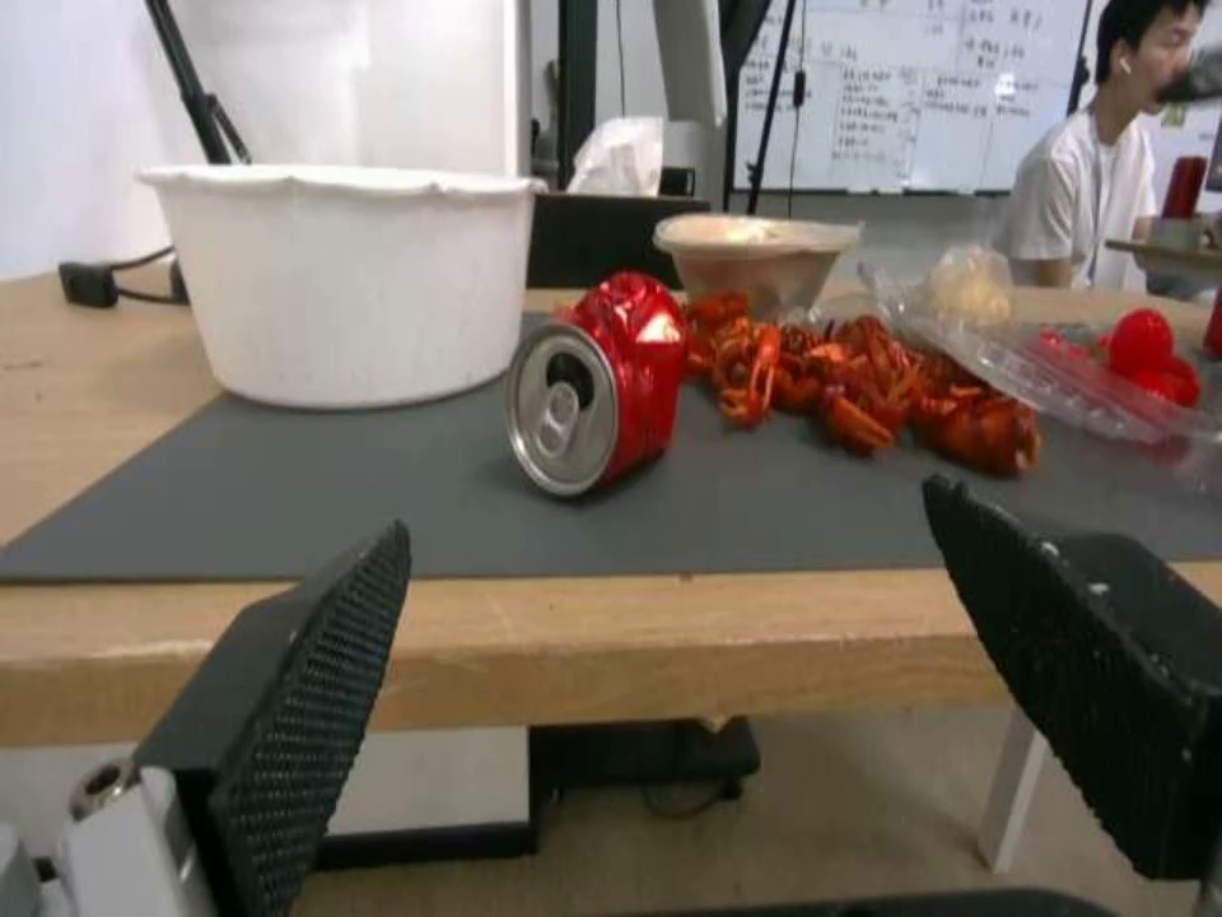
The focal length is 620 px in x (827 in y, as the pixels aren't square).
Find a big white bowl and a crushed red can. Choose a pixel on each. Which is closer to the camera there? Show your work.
Big white bowl: pixel (345, 273), depth ≈ 30.3 cm
Crushed red can: pixel (598, 381), depth ≈ 24.2 cm
Comparison: 24.2 < 30.3
Answer: crushed red can
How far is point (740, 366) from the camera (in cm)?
35.7
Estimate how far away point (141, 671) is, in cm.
17.5
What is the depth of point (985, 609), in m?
0.10
